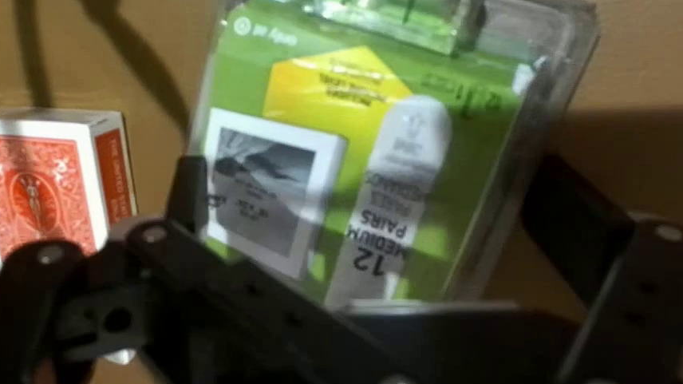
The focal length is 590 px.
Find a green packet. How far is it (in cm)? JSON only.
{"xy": [396, 62], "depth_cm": 14.4}
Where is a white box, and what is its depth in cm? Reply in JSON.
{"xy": [49, 154], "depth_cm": 20.6}
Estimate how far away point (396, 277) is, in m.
0.158
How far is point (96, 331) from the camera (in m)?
0.113
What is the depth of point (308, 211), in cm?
16.0
